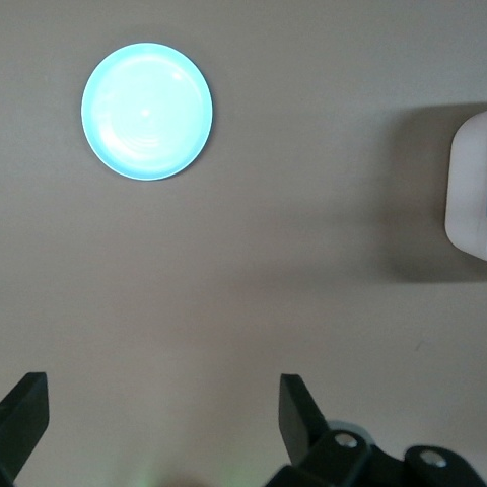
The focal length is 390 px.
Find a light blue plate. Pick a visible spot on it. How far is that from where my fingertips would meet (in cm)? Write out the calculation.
Where the fingertips would meet: at (163, 396), depth ≈ 16.4 cm
Light blue plate: at (147, 98), depth ≈ 56.0 cm
Forward = object depth - fingertip depth = 56.0 - 16.4 = 39.6 cm
Right of the fingertips ≈ -4.7 cm
Down from the fingertips ≈ -27.5 cm
Distance = √(forward² + right² + down²) = √(39.6² + (-4.7)² + (-27.5)²) = 48.4 cm
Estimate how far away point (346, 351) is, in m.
0.62
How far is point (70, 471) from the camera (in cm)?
68.8
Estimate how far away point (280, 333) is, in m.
0.62
